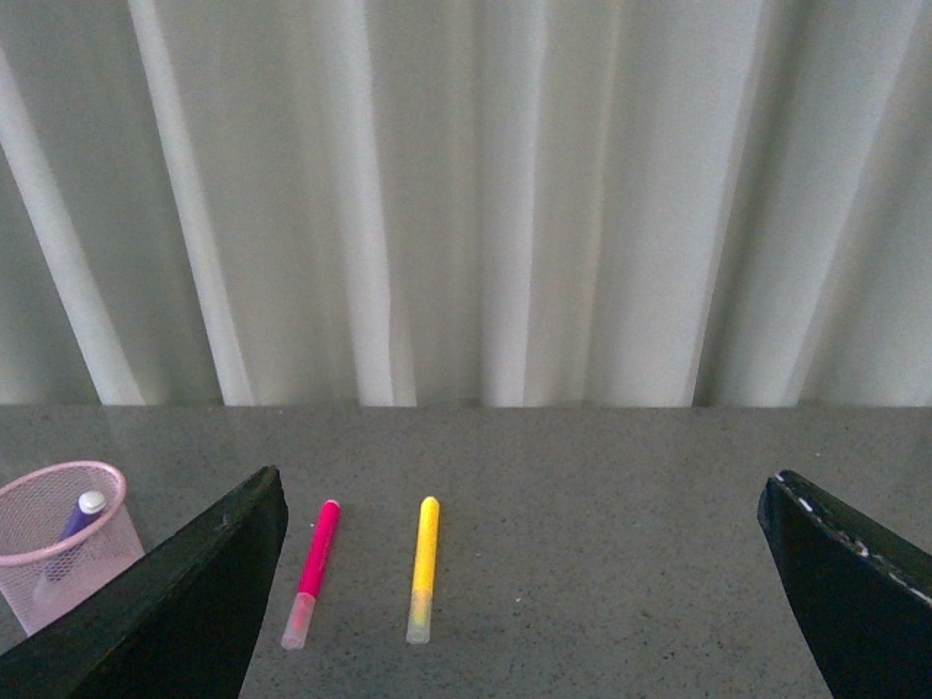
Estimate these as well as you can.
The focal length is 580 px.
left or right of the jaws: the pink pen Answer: Hmm, left.
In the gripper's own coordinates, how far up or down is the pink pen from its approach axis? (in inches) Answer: Target offset 11 in down.
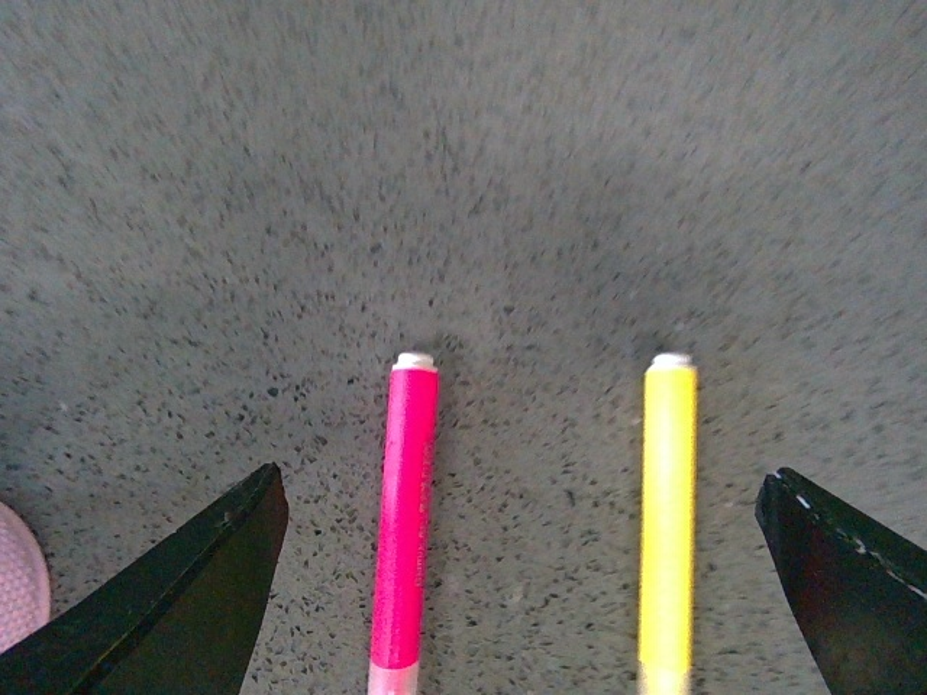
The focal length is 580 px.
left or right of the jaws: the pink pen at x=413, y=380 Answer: Hmm, left.
